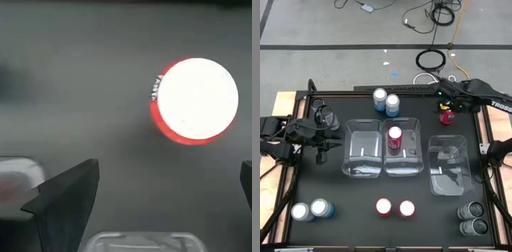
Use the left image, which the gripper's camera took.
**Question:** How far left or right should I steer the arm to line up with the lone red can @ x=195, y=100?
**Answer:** 2 cm right

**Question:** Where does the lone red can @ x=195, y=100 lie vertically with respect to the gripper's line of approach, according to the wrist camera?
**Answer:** 2 cm up

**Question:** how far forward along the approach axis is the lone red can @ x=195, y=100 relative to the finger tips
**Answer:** 6 cm

